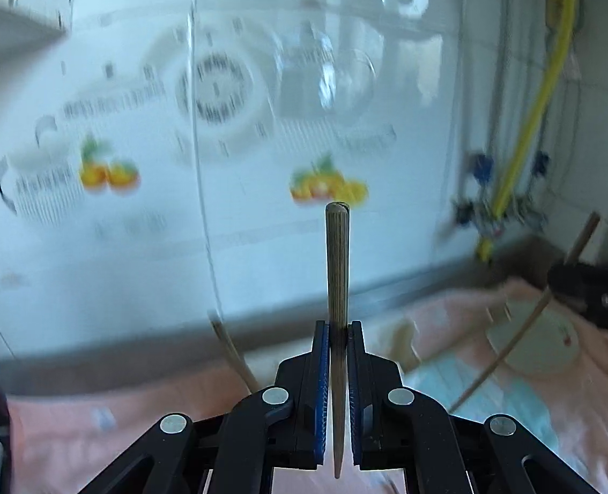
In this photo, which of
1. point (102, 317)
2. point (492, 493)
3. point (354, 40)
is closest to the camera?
point (492, 493)

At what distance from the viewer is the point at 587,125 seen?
1.379 ft

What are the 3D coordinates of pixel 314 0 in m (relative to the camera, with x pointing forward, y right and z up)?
(0.267, 0.003, 0.250)

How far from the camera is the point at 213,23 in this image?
0.819ft

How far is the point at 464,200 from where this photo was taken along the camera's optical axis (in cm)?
46.7

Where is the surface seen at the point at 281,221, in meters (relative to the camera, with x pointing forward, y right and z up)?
(0.375, -0.025, 0.029)

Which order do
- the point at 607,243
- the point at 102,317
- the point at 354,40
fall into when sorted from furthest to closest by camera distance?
the point at 607,243 → the point at 102,317 → the point at 354,40

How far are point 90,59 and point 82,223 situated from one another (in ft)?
0.53

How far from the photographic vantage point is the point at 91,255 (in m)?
0.31

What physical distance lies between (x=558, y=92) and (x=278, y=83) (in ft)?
1.77

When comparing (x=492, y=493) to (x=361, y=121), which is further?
(x=361, y=121)

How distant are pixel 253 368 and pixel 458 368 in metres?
0.33

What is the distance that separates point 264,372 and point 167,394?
0.525ft

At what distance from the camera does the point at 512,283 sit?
54.5 cm

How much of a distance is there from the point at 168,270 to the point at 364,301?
10.22 inches

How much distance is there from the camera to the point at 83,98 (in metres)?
0.24

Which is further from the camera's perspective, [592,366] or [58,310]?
[592,366]

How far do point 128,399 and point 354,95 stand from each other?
0.47m

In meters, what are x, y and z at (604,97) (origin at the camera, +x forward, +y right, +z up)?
(0.364, 0.538, 0.281)

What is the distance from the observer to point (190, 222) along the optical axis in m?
0.34

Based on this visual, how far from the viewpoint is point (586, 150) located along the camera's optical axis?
17.20 inches

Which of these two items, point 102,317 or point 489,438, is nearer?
point 489,438

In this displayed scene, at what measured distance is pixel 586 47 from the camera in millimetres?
359
